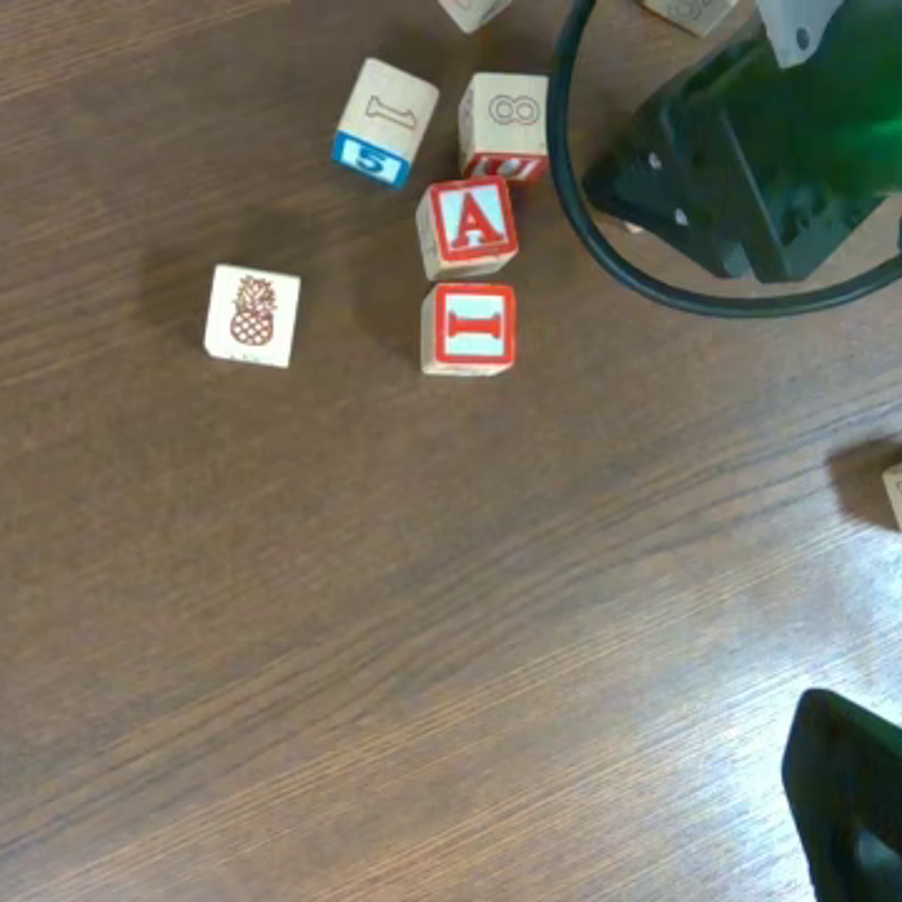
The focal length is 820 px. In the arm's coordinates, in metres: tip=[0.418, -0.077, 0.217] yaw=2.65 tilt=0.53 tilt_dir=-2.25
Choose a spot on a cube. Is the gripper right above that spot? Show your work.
Cube: at (387, 114)
Going straight down, the gripper lands at: (327, 572)
Error right in the image ≈ 0.018 m
Error up in the image ≈ 0.170 m
Image right, in the arm's axes = (cos(yaw), sin(yaw)) = (cos(2.65), sin(2.65)) = (-0.882, 0.472)
Image up, in the arm's axes = (-sin(yaw), cos(yaw)) = (-0.472, -0.882)
Move = error right × image right + error up × image up = 0.018 × (-0.882, 0.472) + 0.170 × (-0.472, -0.882) = (-0.096, -0.141) m
New position = tip + move = (0.418, -0.077) + (-0.096, -0.141) = (0.322, -0.218) m
Distance to move = √((-0.096)² + (-0.141)²) = 0.171 m
Lined up (within 0.02 m)? 0.171 ≥ 0.02, so no
